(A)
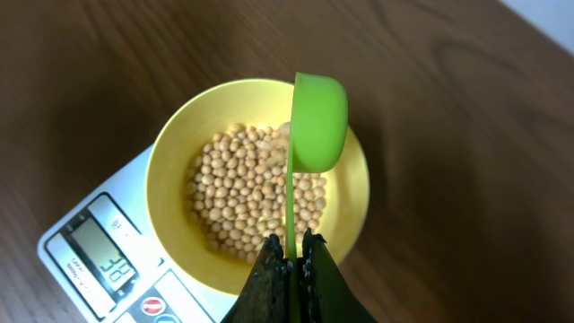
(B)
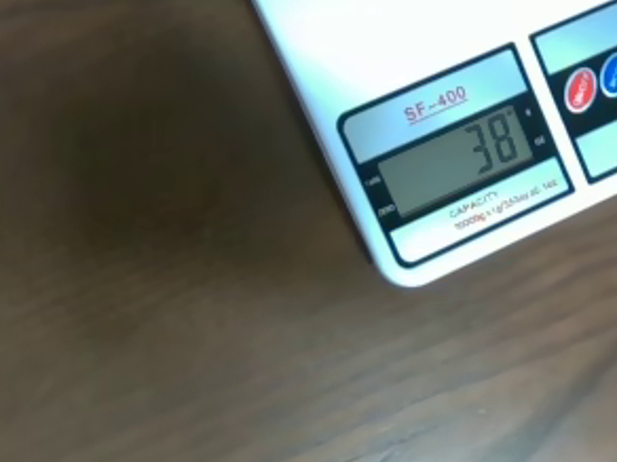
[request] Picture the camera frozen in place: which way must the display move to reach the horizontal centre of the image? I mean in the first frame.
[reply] Right
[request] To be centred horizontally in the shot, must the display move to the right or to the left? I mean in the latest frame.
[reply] Left
